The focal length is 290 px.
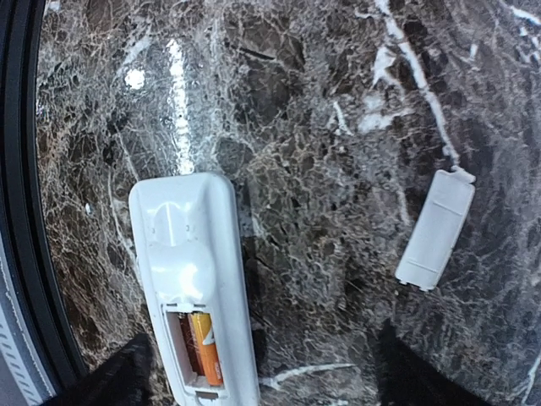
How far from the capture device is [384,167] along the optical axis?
0.122m

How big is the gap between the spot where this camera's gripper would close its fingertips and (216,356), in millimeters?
43

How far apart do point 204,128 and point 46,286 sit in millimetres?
154

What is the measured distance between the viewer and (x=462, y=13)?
0.345ft

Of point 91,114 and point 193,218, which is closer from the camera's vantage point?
point 193,218

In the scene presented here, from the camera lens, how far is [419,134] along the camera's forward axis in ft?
0.386

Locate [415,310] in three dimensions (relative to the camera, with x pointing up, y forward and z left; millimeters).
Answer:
(-55, 128, -79)

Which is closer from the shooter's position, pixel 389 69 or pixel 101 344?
pixel 389 69

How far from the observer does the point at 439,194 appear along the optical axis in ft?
0.387

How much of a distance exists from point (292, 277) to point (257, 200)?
0.039 meters

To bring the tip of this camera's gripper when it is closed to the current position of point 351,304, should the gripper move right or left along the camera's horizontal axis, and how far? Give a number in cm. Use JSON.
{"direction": "right", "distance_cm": 4.3}

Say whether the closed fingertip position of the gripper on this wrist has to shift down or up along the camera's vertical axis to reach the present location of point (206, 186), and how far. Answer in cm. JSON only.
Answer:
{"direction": "up", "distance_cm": 5.9}

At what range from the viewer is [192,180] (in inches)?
4.51

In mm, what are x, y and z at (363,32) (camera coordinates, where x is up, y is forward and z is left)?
(81, 115, -47)

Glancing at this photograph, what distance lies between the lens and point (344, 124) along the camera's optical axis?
0.122m

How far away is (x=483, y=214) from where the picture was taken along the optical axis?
118mm

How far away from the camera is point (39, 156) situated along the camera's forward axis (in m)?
0.142

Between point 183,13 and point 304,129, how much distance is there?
0.288 ft

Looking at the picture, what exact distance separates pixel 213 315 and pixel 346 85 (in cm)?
11.7

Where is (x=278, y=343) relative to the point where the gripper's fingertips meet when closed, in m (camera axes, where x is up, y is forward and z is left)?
(-0.021, 0.045, -0.008)

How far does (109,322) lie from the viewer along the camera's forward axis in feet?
0.492

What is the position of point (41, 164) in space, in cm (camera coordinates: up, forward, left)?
(2.4, 14.3, 13.7)

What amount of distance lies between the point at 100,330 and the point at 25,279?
7.3 cm

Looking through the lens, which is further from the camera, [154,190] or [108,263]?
[108,263]

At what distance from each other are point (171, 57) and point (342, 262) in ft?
0.424
